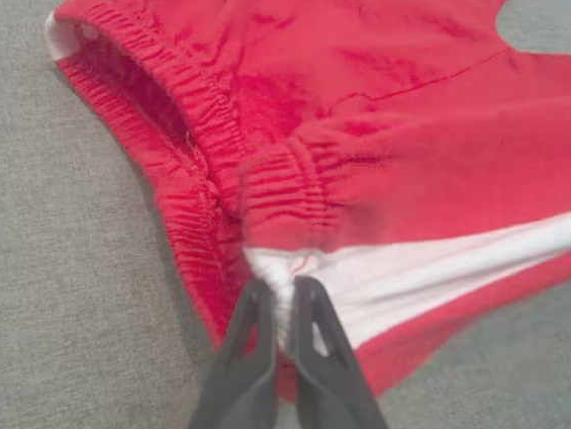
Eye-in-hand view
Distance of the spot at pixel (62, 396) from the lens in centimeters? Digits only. 15.1
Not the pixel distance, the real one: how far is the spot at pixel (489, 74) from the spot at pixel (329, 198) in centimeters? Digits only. 20.7
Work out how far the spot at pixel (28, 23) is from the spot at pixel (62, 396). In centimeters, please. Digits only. 16.4
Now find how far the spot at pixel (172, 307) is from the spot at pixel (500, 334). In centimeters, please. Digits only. 14.0
